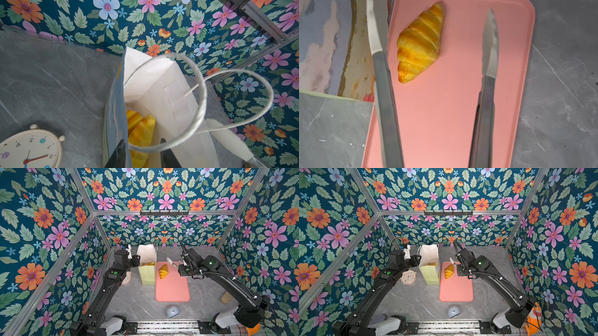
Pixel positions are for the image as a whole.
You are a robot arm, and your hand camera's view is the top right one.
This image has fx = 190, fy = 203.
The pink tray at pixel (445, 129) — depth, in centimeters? 36.0 cm
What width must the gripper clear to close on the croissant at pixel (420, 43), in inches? 3.1 in
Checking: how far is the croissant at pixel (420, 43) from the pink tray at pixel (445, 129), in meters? 0.152 m
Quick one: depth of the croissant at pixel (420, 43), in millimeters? 333 mm
